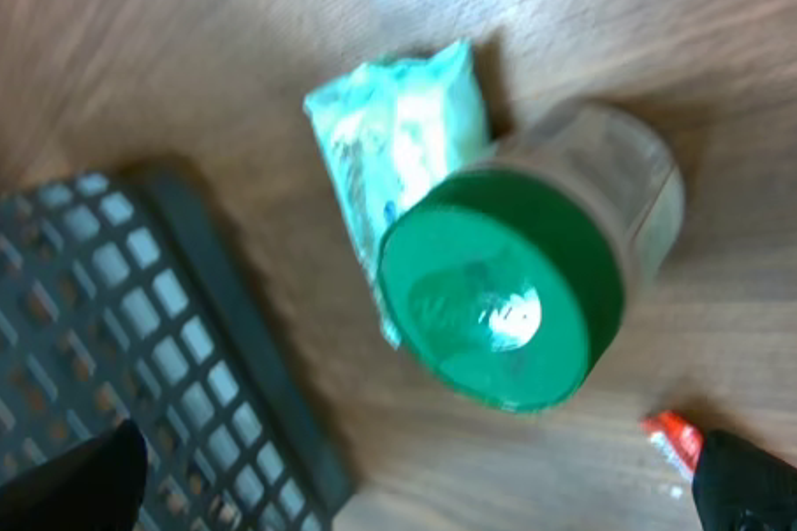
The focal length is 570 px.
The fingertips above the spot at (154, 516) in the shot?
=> Yes.
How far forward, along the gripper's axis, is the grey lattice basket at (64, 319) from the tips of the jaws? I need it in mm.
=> Roughly 196 mm ahead of the tips.
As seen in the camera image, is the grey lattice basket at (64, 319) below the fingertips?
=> No.
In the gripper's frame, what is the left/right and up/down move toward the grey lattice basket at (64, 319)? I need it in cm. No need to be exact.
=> It's 20 cm to the left and 10 cm down.
